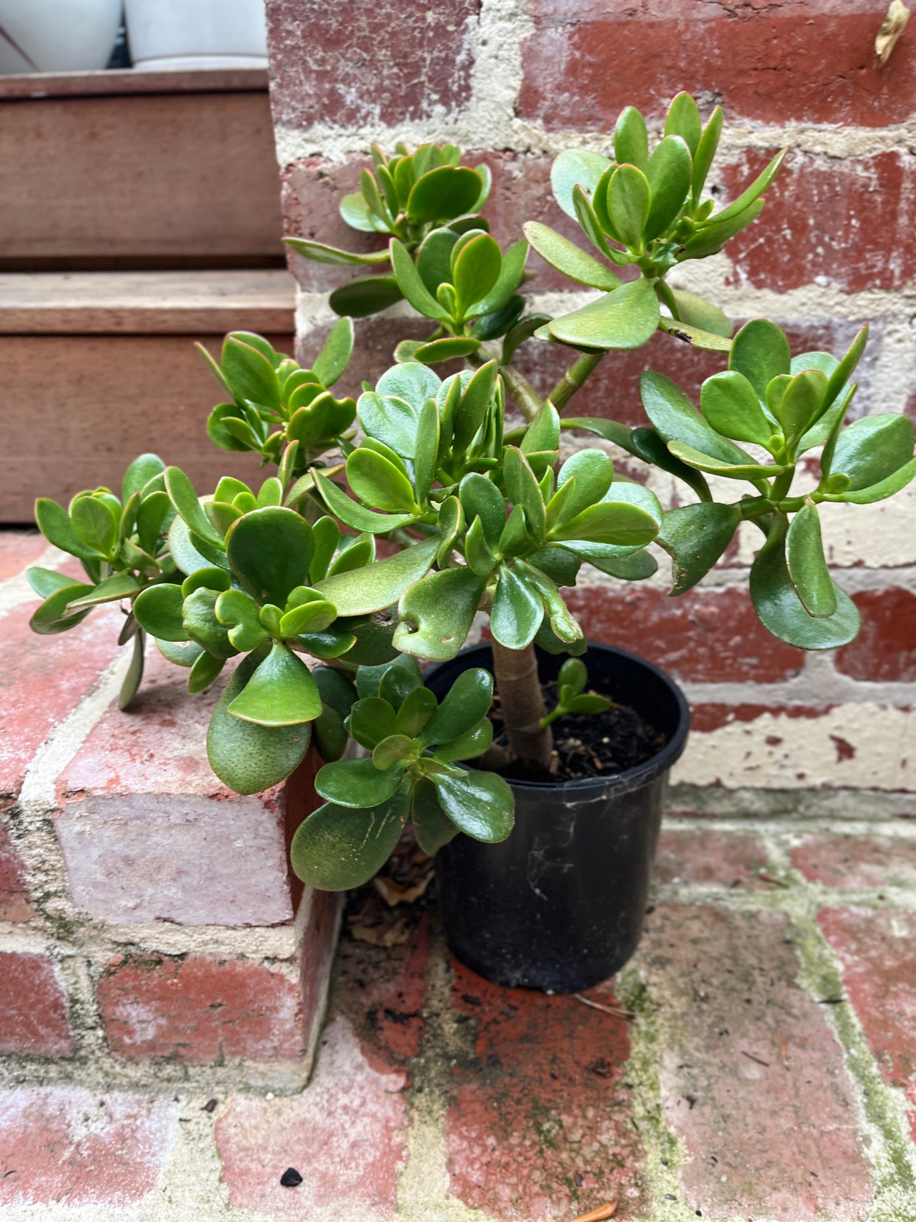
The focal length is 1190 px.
Camera distance of the green fleshy leaf at pixel x=251, y=741 in centimetres? Just the number. 49.5
dist the green fleshy leaf at pixel x=251, y=741 to the brick at pixel x=167, y=819 in centimetres? Just the number. 10.4
At what distance from the camera does the point at x=797, y=724 appear in centimetres? Just the number. 78.6
Please report the distance between the lens and the point at x=845, y=864. I need it in centimetres. Just the number. 76.3
how far apart the point at x=797, y=724 and the black plastic pot at pixel x=566, y=850
I need it in centimetres. Just the number. 23.6
Depth to the brick at pixel x=167, y=819, please. I need it in centimetres. Just the number. 57.1
Is the point at x=909, y=924 in front of the plant trunk, as seen from the camera? Nope.
